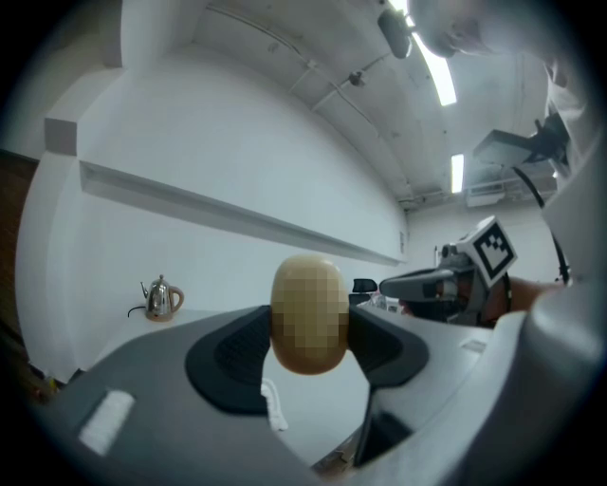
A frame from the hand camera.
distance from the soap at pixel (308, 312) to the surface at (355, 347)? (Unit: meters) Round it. around 0.04 meters
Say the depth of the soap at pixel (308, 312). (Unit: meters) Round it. around 0.08 meters
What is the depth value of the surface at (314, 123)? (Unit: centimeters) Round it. around 141 centimeters
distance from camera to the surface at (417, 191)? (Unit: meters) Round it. around 3.03 meters
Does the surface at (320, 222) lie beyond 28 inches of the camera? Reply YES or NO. YES
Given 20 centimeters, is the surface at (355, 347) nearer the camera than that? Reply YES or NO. YES
